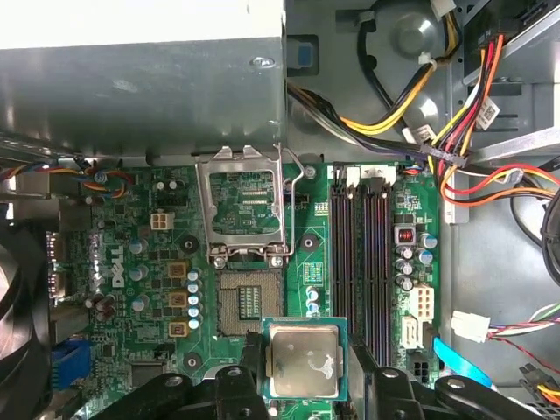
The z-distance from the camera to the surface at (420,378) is 20.3 centimetres.
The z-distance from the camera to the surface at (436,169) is 18.6 centimetres.
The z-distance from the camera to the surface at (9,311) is 15.9 centimetres.
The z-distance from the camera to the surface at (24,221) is 15.6 centimetres.
